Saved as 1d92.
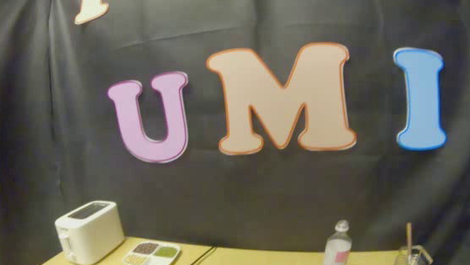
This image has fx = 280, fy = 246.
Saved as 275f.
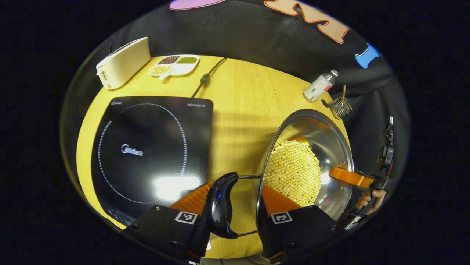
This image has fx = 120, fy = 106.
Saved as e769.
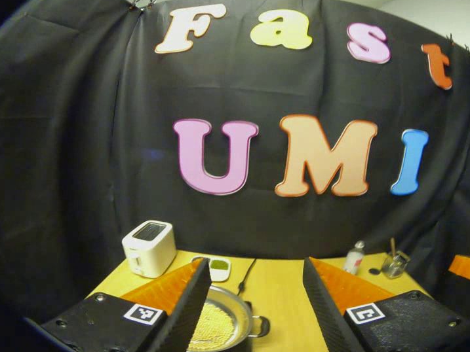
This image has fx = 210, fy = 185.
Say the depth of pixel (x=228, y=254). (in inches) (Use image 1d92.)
29.2 in
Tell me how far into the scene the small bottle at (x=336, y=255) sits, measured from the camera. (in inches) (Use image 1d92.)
21.4 in
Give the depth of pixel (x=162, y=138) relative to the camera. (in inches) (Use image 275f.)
6.3 in
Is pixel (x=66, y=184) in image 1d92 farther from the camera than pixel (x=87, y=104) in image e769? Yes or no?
Yes
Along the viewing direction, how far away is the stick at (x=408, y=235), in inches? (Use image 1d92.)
21.7 in
